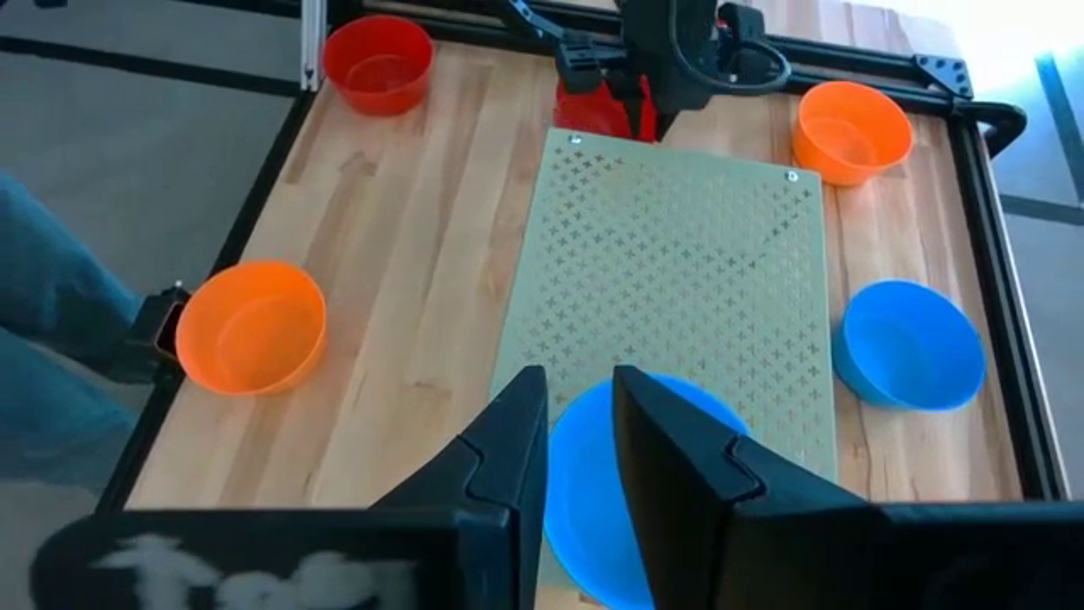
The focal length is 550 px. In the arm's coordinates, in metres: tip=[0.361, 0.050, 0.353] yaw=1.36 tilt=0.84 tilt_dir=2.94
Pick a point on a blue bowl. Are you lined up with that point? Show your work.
Blue bowl: at (588, 522)
Spot straight below the gripper: (563, 513)
Gap right in the image ≈ 0.012 m
Gap up in the image ≈ -0.005 m
Image right, in the arm's axes = (cos(yaw), sin(yaw)) = (cos(1.36), sin(1.36)) = (0.209, 0.978)
Image up, in the arm's axes = (-sin(yaw), cos(yaw)) = (-0.978, 0.209)
Move = gap right * image right + gap up * image up = 0.012 * (0.209, 0.978) + (-0.005) * (-0.978, 0.209) = (0.007, 0.011) m
Target = tip + move = (0.361, 0.050) + (0.007, 0.011) = (0.368, 0.061) m
Length of the move = sqrt(0.007^2 + 0.011^2) = 0.013 m
Lined up (within 0.02 m)? 0.013 < 0.02, so yes
